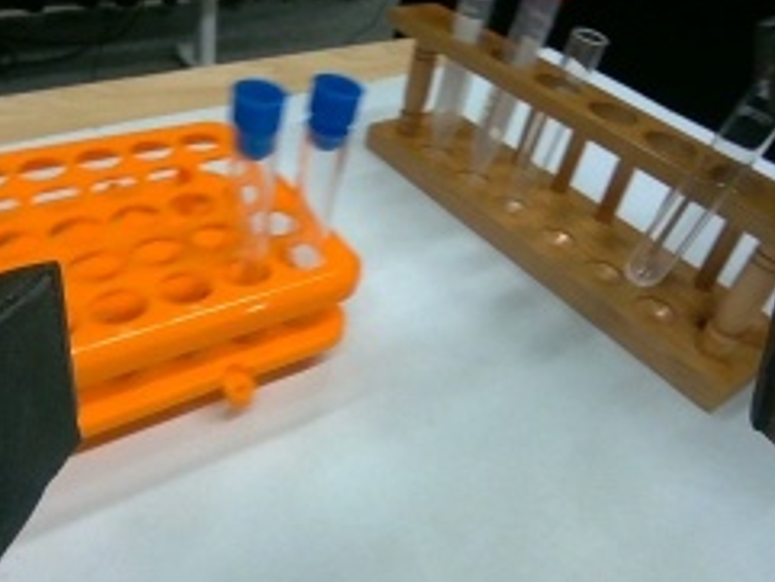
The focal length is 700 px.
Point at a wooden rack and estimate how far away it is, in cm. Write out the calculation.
Position in the image: (689, 323)
Edges: (542, 280), (635, 107)
Size in the image = sqrt((635 - 542)^2 + (280 - 107)^2) = 196 px
True size: about 8.9 cm
Depth = focal length * true size / size in the image = 700 * 8.9 / 196 = 31.8 cm
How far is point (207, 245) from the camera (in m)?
0.255
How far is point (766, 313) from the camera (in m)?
0.321
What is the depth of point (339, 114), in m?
0.210
